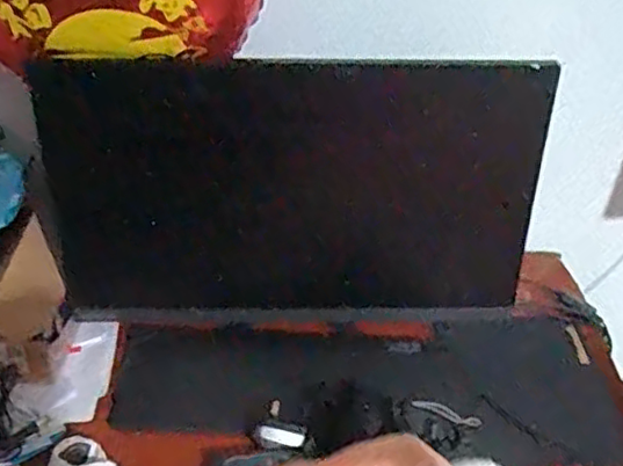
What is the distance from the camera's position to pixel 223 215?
2.870ft

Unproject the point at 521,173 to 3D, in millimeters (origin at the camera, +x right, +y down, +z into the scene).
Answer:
(242, -69, 852)

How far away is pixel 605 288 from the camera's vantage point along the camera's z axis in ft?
3.923

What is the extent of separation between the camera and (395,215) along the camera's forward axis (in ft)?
2.910

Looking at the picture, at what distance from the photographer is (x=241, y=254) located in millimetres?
902

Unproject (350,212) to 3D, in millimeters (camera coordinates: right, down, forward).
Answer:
(48, -24, 894)

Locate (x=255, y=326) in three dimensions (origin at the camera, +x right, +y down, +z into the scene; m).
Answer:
(-0.070, 0.118, 0.925)

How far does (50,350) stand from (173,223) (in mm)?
223

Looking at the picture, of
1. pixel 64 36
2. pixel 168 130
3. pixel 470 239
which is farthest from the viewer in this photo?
pixel 470 239

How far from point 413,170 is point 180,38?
0.995 ft

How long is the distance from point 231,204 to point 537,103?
0.360 metres

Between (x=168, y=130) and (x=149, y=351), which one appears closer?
(x=168, y=130)

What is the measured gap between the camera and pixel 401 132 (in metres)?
0.832

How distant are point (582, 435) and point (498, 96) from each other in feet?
1.353

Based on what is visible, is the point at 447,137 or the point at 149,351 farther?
the point at 149,351

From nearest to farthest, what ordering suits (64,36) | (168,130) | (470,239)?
(64,36)
(168,130)
(470,239)

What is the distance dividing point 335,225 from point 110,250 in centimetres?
27.2

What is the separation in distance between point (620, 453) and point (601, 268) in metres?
0.397

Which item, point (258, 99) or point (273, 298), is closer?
point (258, 99)

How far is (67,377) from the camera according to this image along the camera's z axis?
903 millimetres

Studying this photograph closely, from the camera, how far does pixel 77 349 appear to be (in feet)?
3.080

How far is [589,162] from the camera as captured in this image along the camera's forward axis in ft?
3.594

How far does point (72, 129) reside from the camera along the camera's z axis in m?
0.812
